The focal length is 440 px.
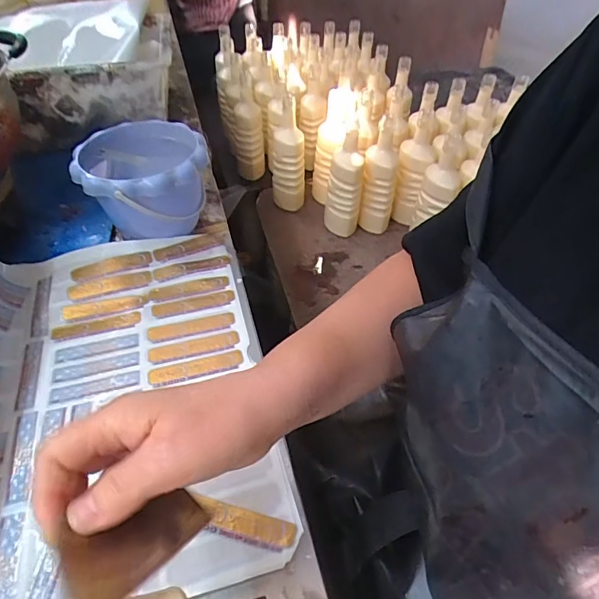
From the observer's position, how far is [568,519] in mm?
185

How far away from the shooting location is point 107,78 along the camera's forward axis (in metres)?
0.648

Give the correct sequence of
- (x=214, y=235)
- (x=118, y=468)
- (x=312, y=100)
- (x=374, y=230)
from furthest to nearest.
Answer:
1. (x=312, y=100)
2. (x=374, y=230)
3. (x=214, y=235)
4. (x=118, y=468)

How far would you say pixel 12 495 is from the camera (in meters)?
0.361

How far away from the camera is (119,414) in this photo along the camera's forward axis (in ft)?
0.759

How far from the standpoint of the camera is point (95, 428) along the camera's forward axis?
8.98 inches

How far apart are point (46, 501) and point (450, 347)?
22.2cm

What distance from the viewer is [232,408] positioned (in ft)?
0.759

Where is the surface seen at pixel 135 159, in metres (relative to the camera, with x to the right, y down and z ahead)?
(-0.219, -0.186, 0.590)

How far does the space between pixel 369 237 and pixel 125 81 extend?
23.10 inches

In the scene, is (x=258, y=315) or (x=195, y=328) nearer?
(x=195, y=328)

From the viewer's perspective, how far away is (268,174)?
1225mm

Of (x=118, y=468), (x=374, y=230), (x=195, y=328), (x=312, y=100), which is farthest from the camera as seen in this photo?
(x=312, y=100)

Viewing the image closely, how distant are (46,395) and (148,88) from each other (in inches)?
19.06

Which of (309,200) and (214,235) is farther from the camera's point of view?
(309,200)

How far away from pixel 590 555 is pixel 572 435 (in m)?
0.046

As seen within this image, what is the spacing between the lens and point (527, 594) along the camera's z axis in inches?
7.80

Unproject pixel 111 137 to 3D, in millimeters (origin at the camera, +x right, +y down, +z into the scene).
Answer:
(-239, -206, 564)

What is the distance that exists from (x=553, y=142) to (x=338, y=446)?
1.084ft

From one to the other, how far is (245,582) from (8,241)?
19.10 inches

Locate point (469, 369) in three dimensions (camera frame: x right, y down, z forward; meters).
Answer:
(0.089, 0.036, 0.232)

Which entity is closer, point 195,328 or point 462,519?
point 462,519

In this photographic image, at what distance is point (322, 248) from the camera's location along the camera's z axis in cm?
101.9
